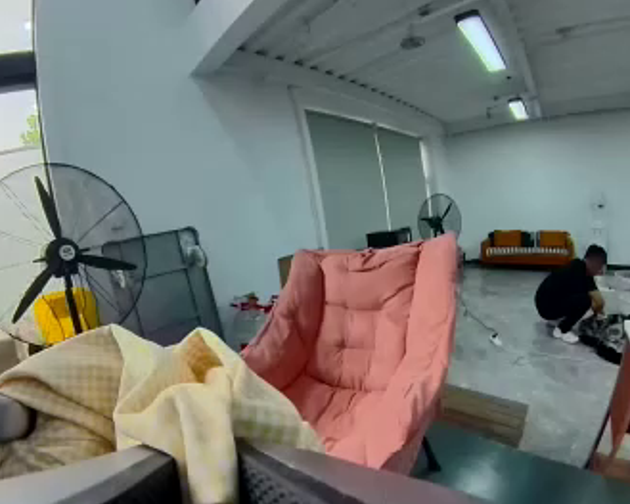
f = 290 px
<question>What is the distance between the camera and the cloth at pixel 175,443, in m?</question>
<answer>0.08 m</answer>
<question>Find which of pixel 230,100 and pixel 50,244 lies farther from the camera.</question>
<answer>pixel 230,100</answer>
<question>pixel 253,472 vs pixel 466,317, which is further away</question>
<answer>pixel 466,317</answer>
